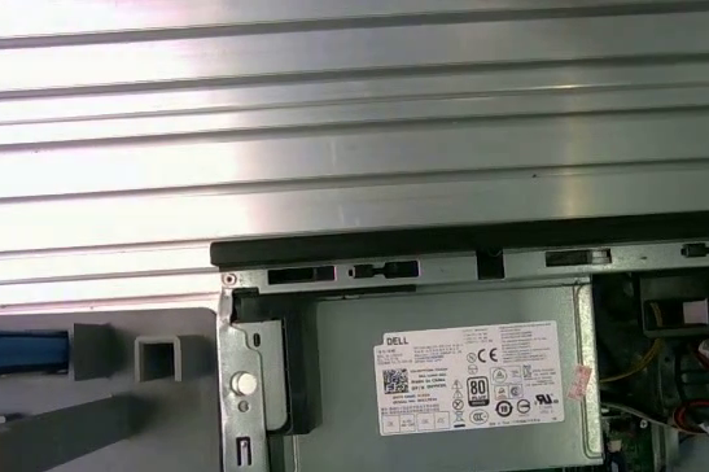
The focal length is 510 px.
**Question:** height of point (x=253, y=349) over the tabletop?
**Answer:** 167 mm

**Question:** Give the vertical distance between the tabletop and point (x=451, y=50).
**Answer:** 0 mm

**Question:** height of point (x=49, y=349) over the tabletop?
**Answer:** 57 mm

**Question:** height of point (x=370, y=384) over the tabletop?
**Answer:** 154 mm

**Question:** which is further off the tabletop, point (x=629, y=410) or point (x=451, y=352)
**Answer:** point (x=451, y=352)

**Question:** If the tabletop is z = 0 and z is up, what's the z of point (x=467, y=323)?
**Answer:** 155 mm

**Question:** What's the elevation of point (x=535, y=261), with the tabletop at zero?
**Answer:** 164 mm

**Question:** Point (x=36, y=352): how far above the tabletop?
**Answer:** 68 mm

